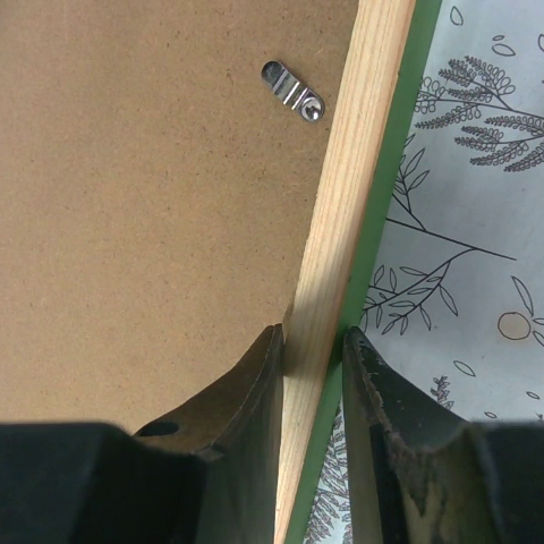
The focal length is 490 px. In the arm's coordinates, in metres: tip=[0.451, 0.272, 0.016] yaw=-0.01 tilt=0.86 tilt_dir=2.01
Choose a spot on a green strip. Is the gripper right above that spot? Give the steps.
Green strip: at (423, 23)
Where the gripper would land: (313, 337)
Gap right in the picture ≈ 0.031 m
Gap up in the picture ≈ 0.087 m
Picture right, in the arm's axes = (cos(yaw), sin(yaw)) = (cos(-0.01), sin(-0.01)) = (1.000, -0.010)
Picture up, in the arm's axes = (-sin(yaw), cos(yaw)) = (0.010, 1.000)
Move = gap right × picture right + gap up × picture up = 0.031 × (1.000, -0.010) + 0.087 × (0.010, 1.000) = (0.032, 0.087) m
New position = tip + move = (0.451, 0.272) + (0.032, 0.087) = (0.483, 0.359) m
Length of the move = √(0.032² + 0.087²) = 0.093 m
Lined up (within 0.02 m)? 0.093 ≥ 0.02, so no
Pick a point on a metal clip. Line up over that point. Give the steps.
Metal clip: at (289, 90)
Where the gripper would land: (313, 337)
Gap right in the picture ≈ -0.007 m
Gap up in the picture ≈ 0.073 m
Picture right, in the arm's axes = (cos(yaw), sin(yaw)) = (cos(-0.01), sin(-0.01)) = (1.000, -0.010)
Picture up, in the arm's axes = (-sin(yaw), cos(yaw)) = (0.010, 1.000)
Move = gap right × picture right + gap up × picture up = -0.007 × (1.000, -0.010) + 0.073 × (0.010, 1.000) = (-0.006, 0.073) m
New position = tip + move = (0.451, 0.272) + (-0.006, 0.073) = (0.445, 0.345) m
Length of the move = √((-0.006)² + 0.073²) = 0.073 m
Lined up to begin with (within 0.02 m)? 0.073 ≥ 0.02, so no
